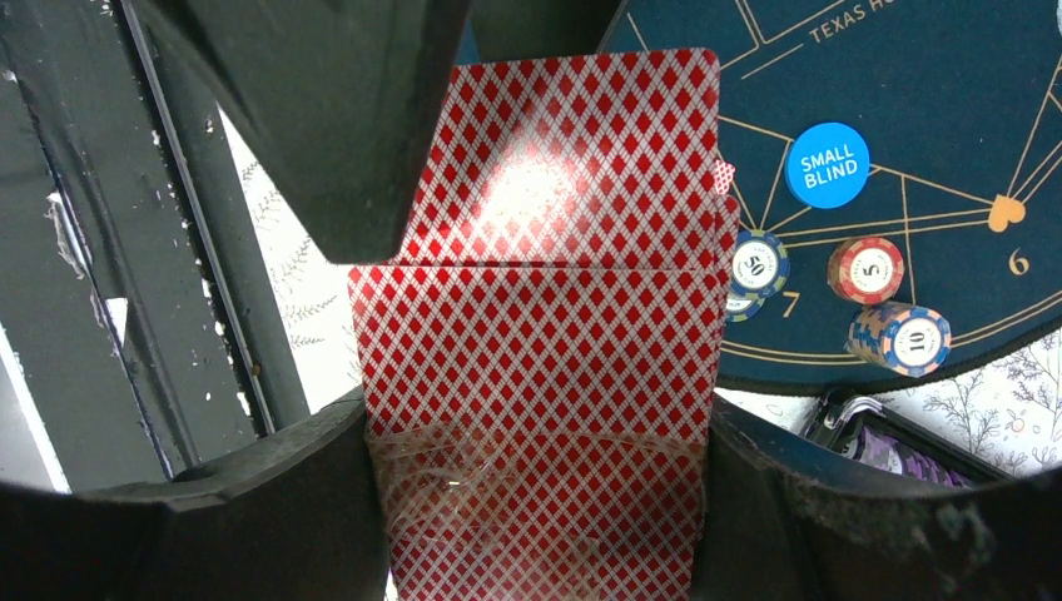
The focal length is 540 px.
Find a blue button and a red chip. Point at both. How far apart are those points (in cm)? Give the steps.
Blue button: at (828, 163), depth ≈ 32.1 cm
Red chip: at (864, 276), depth ≈ 32.3 cm
Offset in the image plane ≈ 7.1 cm
Depth offset = 32.3 - 32.1 = 0.2 cm
Total distance = sqrt(offset in the image plane^2 + depth offset^2) = sqrt(7.1^2 + 0.2^2) = 7.1 cm
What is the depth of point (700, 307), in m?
0.089
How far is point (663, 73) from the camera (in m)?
0.080
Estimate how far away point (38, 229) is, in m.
0.309
